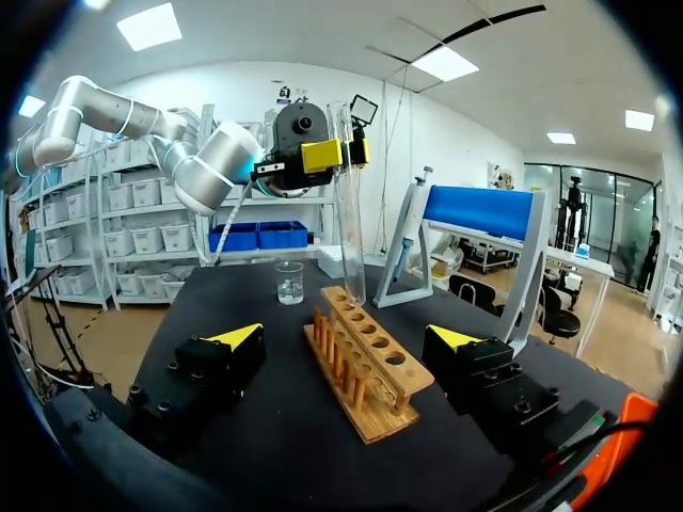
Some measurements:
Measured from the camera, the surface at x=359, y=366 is 0.28 meters away.
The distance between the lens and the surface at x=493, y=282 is 2.59 meters.
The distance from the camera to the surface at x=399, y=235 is 0.46 meters.
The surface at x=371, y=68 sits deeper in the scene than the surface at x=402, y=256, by 1.67 meters.
